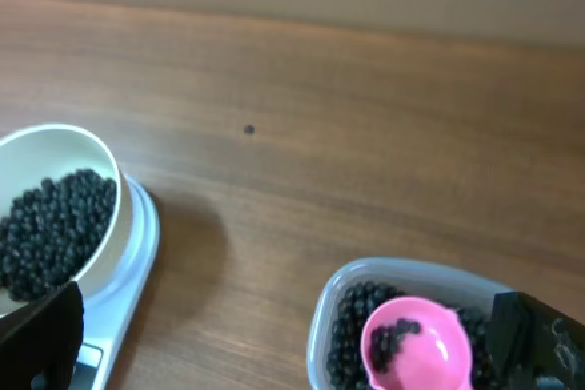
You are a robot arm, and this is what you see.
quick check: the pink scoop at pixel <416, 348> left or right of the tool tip right
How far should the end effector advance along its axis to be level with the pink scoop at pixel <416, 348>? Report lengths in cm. 16.4
